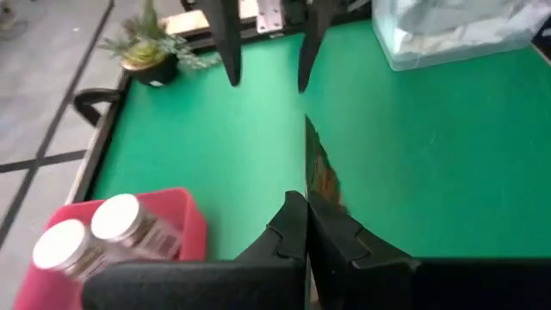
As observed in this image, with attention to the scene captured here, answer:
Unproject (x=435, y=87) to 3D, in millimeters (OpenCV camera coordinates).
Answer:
(246, -109, 433)

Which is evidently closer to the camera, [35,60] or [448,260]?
[448,260]

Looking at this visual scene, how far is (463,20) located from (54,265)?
58.7cm

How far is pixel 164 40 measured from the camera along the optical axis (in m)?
0.532

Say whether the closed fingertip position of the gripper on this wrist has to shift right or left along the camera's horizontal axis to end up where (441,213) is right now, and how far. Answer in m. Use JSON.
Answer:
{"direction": "right", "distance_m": 0.181}

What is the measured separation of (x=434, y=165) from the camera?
36.1 cm

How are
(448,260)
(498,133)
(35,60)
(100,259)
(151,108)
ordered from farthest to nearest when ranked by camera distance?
(35,60) → (151,108) → (498,133) → (100,259) → (448,260)

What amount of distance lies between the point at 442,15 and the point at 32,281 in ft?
2.025

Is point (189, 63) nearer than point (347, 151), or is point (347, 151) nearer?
point (347, 151)

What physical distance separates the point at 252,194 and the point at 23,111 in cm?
271.2

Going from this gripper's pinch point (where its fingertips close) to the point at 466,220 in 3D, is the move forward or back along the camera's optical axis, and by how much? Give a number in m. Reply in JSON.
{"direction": "forward", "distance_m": 0.204}

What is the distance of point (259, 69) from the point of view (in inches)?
21.19

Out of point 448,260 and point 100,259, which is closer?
point 448,260

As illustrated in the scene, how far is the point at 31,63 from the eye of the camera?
259.2 cm

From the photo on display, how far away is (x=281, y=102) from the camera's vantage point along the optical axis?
0.479 metres

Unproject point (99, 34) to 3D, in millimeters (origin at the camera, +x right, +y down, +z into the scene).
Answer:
(-1717, -1177, 2657)

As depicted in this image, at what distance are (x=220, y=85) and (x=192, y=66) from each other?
83 mm

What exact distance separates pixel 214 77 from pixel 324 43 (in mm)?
225

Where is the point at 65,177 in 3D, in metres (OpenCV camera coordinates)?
(-1.315, 0.127, 1.706)

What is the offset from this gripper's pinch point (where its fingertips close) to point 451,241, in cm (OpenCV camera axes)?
(18.1, 7.4, 19.4)

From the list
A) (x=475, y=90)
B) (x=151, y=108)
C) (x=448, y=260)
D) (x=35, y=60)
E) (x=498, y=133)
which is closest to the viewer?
(x=448, y=260)

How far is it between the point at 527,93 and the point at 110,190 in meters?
0.645

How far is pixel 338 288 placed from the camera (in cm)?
6.5

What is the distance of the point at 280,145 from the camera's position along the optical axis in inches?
16.95

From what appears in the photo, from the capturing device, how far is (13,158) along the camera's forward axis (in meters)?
1.903

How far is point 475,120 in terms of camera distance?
0.387 metres

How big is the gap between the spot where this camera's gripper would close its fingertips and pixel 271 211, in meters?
0.268
